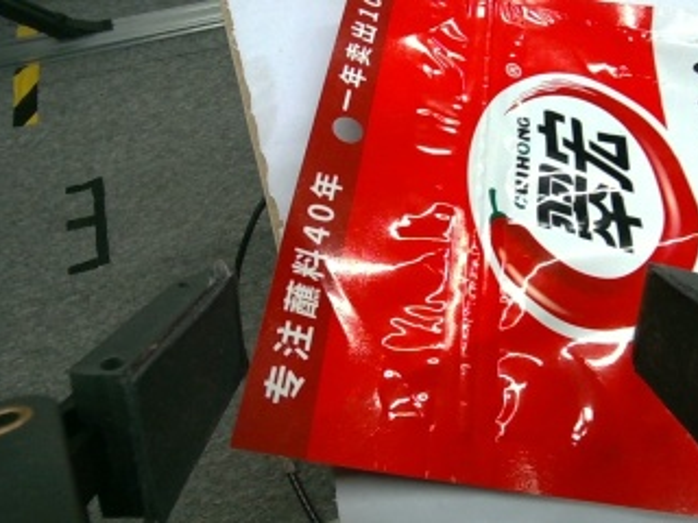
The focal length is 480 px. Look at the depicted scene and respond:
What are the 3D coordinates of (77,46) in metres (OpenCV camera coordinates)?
(-0.617, -0.491, 1.130)

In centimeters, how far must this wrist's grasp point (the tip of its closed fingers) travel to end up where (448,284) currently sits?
0.8

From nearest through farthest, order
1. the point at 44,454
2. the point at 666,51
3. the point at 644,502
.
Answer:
the point at 44,454 → the point at 644,502 → the point at 666,51

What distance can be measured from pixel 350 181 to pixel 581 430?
8.3cm

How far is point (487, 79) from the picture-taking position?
5.67 inches

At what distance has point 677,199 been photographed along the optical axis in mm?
124

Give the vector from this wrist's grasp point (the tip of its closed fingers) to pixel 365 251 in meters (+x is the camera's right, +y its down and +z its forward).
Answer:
(-0.015, -0.010, 0.009)

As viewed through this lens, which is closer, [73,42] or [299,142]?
[299,142]

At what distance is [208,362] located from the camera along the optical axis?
8.1 cm

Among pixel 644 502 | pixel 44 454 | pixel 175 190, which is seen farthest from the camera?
pixel 175 190

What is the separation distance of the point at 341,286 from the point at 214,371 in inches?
1.65

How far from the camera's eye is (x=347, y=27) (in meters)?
0.15

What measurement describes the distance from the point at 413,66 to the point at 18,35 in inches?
53.39

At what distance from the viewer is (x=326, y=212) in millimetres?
124

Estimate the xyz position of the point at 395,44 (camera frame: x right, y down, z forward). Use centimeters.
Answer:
(1.5, -6.8, 14.6)

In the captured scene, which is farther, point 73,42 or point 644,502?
point 73,42

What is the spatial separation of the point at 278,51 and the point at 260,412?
128mm

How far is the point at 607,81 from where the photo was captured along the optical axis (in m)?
0.14

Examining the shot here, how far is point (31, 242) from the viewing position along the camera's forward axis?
0.90 meters

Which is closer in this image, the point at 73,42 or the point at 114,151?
the point at 114,151

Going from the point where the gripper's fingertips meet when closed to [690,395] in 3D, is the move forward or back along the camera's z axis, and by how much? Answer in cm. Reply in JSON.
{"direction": "back", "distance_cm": 3.8}

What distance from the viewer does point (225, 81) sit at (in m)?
1.05

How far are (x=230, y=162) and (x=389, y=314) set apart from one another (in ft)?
2.92

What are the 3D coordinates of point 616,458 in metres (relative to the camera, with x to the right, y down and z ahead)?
(0.059, 0.044, 0.099)

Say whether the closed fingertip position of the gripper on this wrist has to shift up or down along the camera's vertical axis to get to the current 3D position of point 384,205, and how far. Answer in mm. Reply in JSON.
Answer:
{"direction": "up", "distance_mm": 22}

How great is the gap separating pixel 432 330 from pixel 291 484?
0.67 metres

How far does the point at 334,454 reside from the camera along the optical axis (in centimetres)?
10.2
